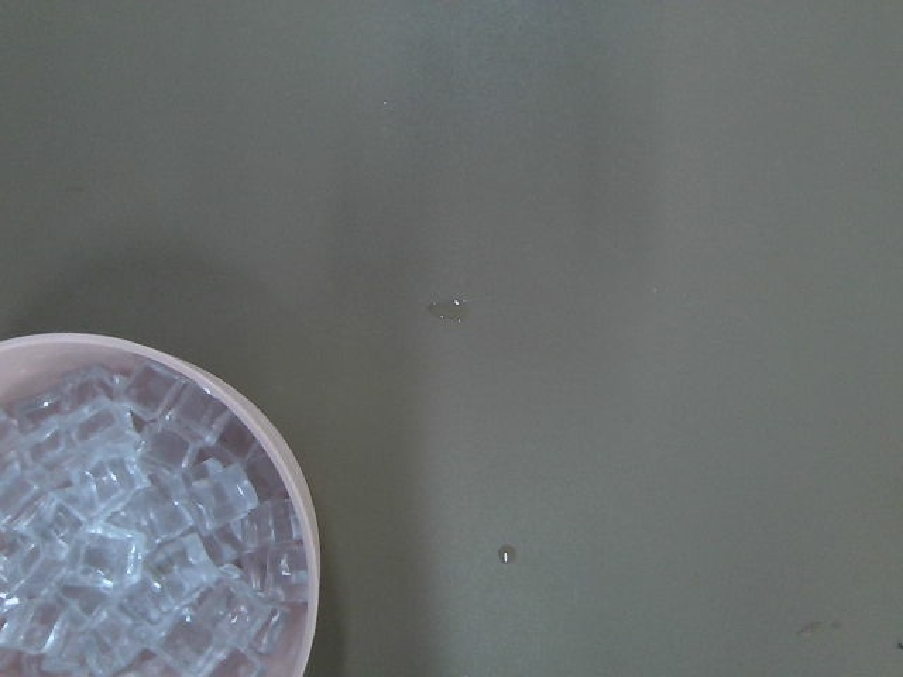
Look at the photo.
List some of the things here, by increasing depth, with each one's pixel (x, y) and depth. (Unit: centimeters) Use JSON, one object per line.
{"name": "pink bowl", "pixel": [33, 364], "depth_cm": 28.8}
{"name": "clear plastic cube", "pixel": [106, 556], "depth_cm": 29.0}
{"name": "clear plastic cube", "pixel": [110, 645], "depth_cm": 29.2}
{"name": "clear plastic cube", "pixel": [179, 567], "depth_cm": 29.4}
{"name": "clear plastic cube", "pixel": [34, 626], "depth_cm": 29.4}
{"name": "clear plastic cube", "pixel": [195, 411], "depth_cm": 29.5}
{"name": "clear plastic cube", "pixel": [189, 646], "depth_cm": 29.6}
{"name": "clear plastic cube", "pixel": [19, 495], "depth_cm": 29.7}
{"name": "clear plastic cube", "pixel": [154, 387], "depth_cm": 29.7}
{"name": "clear plastic cube", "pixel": [161, 447], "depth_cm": 29.7}
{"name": "clear plastic cube", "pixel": [226, 495], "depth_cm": 29.9}
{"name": "clear plastic cube", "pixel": [234, 612], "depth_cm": 29.9}
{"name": "clear plastic cube", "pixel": [285, 580], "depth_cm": 30.0}
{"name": "clear plastic cube", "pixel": [225, 543], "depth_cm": 30.1}
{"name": "clear plastic cube", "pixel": [267, 638], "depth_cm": 30.1}
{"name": "clear plastic cube", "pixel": [271, 522], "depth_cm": 30.2}
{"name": "clear plastic cube", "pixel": [44, 411], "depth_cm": 30.3}
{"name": "water droplet", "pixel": [456, 309], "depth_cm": 35.2}

